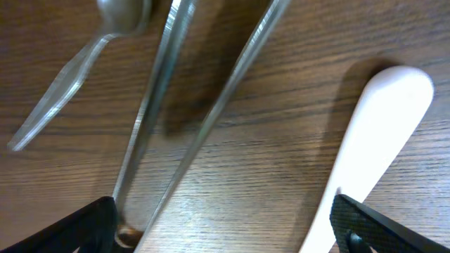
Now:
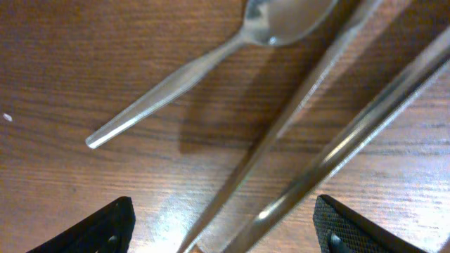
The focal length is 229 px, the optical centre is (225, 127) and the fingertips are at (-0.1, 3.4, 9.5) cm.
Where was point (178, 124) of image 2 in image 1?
[81, 119]
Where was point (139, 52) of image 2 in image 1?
[27, 57]
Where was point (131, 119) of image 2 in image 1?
[41, 120]
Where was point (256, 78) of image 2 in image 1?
[129, 68]
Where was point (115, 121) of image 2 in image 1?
[30, 124]
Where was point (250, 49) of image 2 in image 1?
[115, 41]
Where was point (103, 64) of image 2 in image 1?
[3, 73]
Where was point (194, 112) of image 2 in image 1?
[89, 107]
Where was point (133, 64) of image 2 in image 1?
[26, 69]
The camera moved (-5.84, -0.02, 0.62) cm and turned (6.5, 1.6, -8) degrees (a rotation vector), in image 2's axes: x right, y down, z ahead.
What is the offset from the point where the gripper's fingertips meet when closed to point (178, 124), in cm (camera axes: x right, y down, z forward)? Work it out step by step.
Same point in image 1: (81, 119)
Lens distortion: small
Corrected for the turn = (81, 119) rotated by (-6.5, -1.6, 8) degrees = (73, 124)
Parallax in x = 73 − 178 = -105 px
Pixels from centre = 73 − 225 = -152 px
Depth = (focal length × move right − pixels from centre × move ahead) / parallax = (229 × (-5.84) − (-152) × 0.62) / (-105) = (-1337.36 − (-94.24)) / (-105) = -1243.12 / (-105) = 11.8 cm
Right of the camera = (x − centre x) × depth / focal length = (178 − 225) × 11.8 / 229 = -2.4 cm
Down from the camera = (y − centre y) × depth / focal length = (124 − 127) × 11.8 / 229 = -0.2 cm
Offset = (right, down, depth) − fingertips = (-2.4, -0.2, 11.8) − (-0.1, 3.4, 9.5) = (-2.3, -3.6, 2.3) cm
If I closed now, would that point be between the fingertips? no
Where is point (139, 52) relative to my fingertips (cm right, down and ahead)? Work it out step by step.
Same point in image 1: (27, 57)
Lens distortion: small
Corrected for the turn = (27, 57) rotated by (-6.5, -1.6, 8) degrees = (33, 56)
Parallax in x = 33 − 139 = -106 px
Pixels from centre = 33 − 225 = -192 px
Depth = (focal length × move right − pixels from centre × move ahead) / parallax = (229 × (-5.84) − (-192) × 0.62) / (-106) = (-1337.36 − (-119.04)) / (-106) = -1218.32 / (-106) = 11.5 cm
Right of the camera = (x − centre x) × depth / focal length = (139 − 225) × 11.5 / 229 = -4.3 cm
Down from the camera = (y − centre y) × depth / focal length = (52 − 127) × 11.5 / 229 = -3.8 cm
Offset = (right, down, depth) − fingertips = (-4.3, -3.8, 11.5) − (-0.1, 3.4, 9.5) = (-4.2, -7.2, 2.0) cm
If I closed now, would that point be between the fingertips? no
